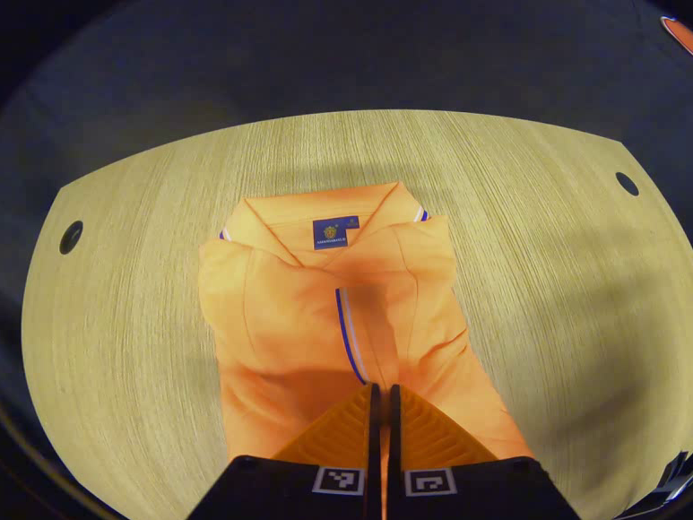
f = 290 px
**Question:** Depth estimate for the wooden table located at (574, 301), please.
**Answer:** around 8in

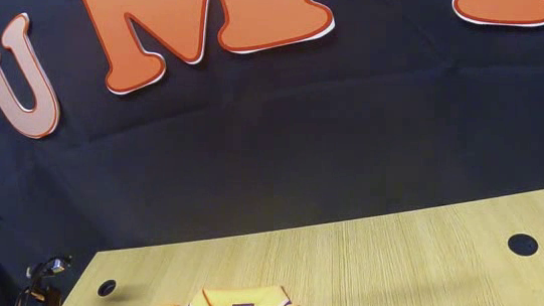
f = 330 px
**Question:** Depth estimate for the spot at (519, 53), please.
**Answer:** around 14in

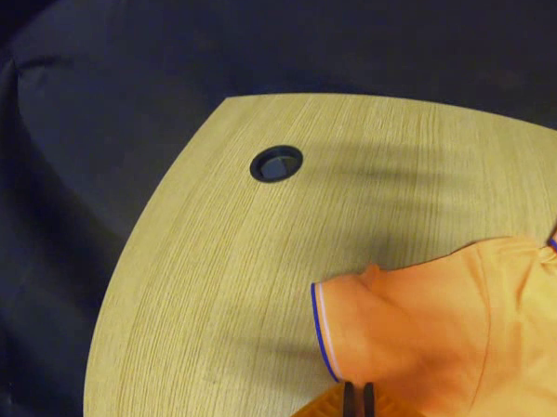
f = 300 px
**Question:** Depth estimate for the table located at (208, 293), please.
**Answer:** around 10in

